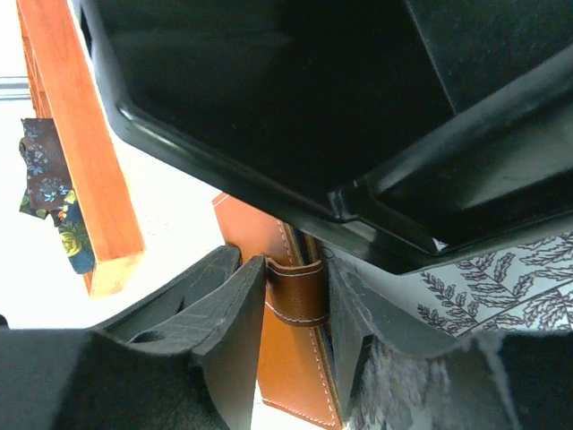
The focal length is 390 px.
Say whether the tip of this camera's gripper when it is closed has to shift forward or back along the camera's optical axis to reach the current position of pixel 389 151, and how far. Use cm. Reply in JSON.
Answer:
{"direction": "back", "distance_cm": 7.1}

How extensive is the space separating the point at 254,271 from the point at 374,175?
69 mm

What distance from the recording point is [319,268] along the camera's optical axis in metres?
0.140

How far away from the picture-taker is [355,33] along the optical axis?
3.37 inches

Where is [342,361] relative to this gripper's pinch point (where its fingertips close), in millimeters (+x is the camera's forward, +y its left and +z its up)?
(-46, -11, -20)

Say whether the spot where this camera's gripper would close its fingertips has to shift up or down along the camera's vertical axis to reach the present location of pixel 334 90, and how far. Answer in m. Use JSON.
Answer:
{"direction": "up", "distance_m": 0.045}

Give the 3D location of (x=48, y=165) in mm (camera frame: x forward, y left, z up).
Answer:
(411, 248, 52)

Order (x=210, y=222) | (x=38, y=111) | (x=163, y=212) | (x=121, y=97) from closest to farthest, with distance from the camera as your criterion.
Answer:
(x=121, y=97) → (x=210, y=222) → (x=163, y=212) → (x=38, y=111)

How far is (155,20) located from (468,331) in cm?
10.7

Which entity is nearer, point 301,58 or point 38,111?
point 301,58

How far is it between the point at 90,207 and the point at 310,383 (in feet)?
1.083

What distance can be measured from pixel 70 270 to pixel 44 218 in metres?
0.091

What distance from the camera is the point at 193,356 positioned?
54 mm

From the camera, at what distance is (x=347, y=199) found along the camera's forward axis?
0.067 m

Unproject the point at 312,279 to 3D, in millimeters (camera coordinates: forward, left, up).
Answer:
(139, -9, -23)

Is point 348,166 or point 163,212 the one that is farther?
point 163,212

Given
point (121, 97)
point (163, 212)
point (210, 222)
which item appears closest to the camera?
point (121, 97)

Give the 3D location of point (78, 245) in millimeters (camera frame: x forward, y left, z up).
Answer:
(390, 207, -30)

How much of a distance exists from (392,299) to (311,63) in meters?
0.085

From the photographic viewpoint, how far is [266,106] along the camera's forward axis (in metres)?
0.068

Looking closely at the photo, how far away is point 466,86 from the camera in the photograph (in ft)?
0.295

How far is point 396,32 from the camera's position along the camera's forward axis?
3.63 inches

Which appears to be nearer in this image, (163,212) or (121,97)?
(121,97)

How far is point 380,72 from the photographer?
0.085 meters

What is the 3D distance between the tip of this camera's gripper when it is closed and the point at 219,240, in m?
0.103

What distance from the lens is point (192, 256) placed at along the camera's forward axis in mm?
293
